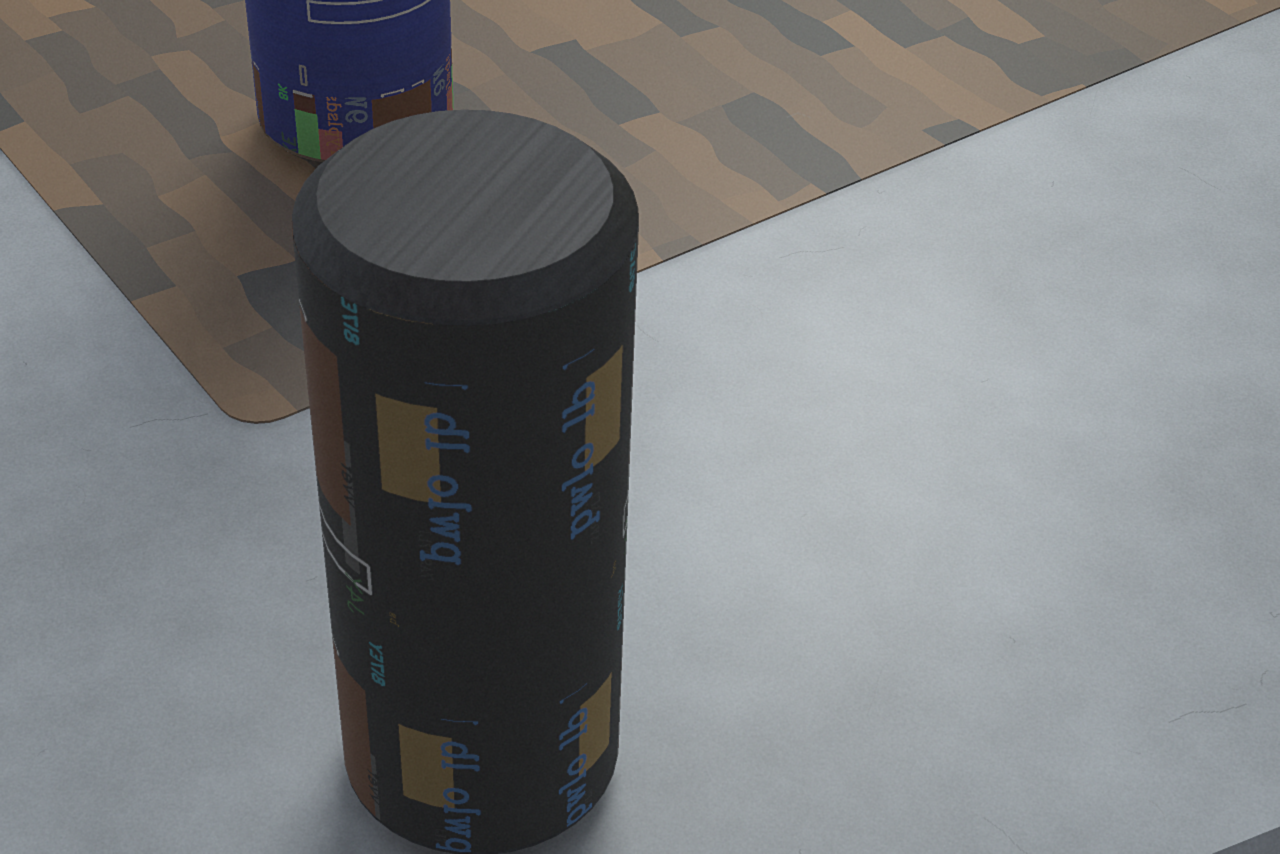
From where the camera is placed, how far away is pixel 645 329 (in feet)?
1.654

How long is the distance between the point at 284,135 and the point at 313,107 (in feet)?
0.051

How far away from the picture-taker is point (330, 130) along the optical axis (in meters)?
0.537

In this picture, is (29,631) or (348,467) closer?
(348,467)

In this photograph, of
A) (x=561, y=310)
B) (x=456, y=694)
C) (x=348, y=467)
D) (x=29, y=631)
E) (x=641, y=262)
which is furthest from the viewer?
(x=641, y=262)

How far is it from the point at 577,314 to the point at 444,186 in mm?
30

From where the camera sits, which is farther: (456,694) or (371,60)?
(371,60)

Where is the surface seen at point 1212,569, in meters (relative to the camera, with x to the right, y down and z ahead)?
(0.124, 0.031, 0.448)

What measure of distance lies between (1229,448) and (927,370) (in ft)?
0.237

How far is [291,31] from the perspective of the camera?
1.708 ft

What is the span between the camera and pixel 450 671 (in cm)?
34.7

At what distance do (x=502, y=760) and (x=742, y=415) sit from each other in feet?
0.464

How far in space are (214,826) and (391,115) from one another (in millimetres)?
216

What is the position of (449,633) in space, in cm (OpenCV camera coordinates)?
(-3.1, 3.4, 34.1)

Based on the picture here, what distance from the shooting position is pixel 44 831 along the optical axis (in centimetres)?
38.7

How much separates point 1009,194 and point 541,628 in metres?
0.256

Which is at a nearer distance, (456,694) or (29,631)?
(456,694)

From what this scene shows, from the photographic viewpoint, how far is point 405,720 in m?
0.359

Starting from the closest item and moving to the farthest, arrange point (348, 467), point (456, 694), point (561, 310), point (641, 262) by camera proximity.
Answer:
1. point (561, 310)
2. point (348, 467)
3. point (456, 694)
4. point (641, 262)

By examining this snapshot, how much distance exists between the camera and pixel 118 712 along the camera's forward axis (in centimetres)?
40.9

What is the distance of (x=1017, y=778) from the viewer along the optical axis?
40.3 cm

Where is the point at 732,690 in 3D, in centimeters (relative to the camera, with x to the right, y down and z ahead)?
(1.9, 5.3, 41.8)

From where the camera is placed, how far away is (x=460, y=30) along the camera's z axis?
604 mm
